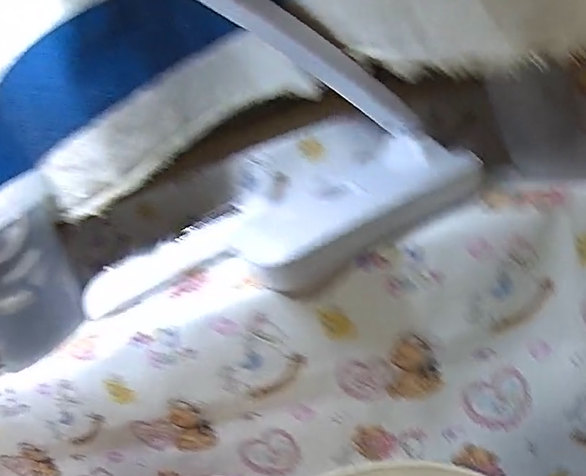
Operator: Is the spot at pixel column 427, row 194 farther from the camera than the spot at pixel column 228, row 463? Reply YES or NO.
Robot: NO.
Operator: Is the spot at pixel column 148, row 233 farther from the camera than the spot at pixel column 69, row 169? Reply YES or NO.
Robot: YES.
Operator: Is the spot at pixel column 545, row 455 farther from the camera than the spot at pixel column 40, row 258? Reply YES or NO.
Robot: NO.
